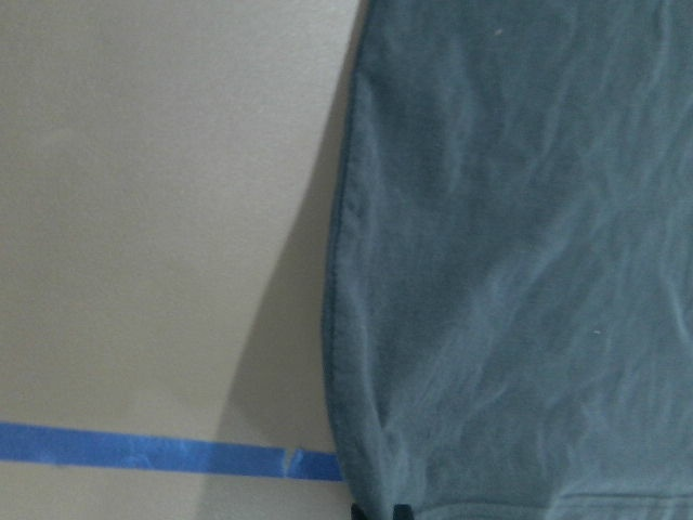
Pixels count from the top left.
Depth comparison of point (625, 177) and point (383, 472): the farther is point (625, 177).
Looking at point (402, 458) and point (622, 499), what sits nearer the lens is point (402, 458).
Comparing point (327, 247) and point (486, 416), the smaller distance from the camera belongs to point (327, 247).
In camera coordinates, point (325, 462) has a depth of 174 millimeters.
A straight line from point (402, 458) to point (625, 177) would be 164 millimeters long.
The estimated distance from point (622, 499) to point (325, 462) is 193 millimeters.
